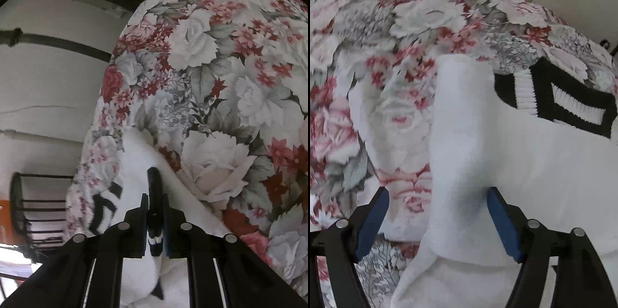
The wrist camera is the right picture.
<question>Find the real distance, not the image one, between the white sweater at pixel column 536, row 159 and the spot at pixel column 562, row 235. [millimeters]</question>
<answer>86 millimeters</answer>
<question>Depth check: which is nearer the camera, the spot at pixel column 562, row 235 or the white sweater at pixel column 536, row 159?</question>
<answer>the spot at pixel column 562, row 235</answer>
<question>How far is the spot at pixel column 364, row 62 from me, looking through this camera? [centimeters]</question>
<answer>13.7 centimeters</answer>
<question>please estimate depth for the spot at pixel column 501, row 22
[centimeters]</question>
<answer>17.6 centimeters</answer>
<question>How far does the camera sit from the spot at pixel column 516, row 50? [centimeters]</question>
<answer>17.1 centimeters</answer>
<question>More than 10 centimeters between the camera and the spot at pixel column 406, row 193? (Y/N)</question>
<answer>Y</answer>
